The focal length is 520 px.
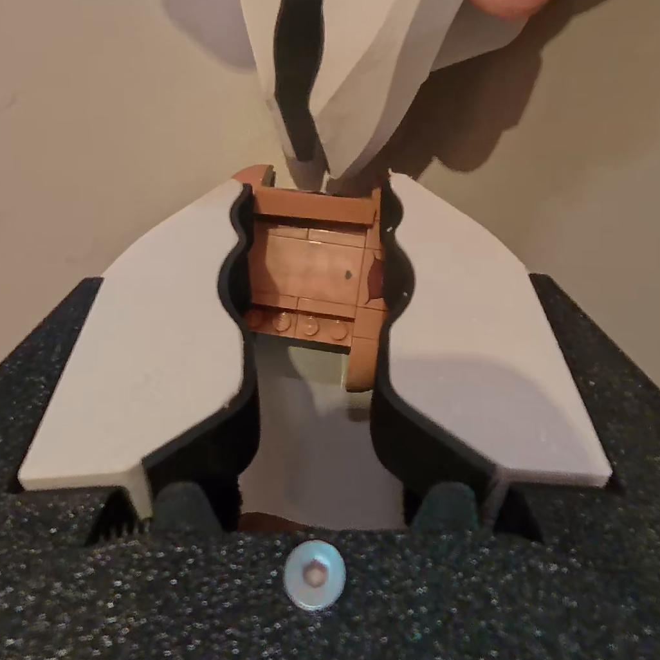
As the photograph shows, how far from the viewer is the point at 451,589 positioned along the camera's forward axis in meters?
0.055

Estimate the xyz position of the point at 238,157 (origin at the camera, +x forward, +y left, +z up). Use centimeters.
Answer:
(16.1, 3.0, 5.8)

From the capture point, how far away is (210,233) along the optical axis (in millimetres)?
101

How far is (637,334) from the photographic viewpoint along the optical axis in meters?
0.162

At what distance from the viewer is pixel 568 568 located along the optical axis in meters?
0.057

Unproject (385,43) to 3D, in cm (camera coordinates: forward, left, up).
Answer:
(9.4, -1.1, 5.8)

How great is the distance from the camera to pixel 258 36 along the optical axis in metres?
0.119

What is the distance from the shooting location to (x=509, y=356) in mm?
80

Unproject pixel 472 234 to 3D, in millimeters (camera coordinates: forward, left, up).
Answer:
(103, -28, 21)

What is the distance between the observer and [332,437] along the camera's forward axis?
0.167m

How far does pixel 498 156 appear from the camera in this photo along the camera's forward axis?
15.9 centimetres

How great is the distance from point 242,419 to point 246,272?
0.038 m

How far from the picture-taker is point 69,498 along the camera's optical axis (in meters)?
0.065
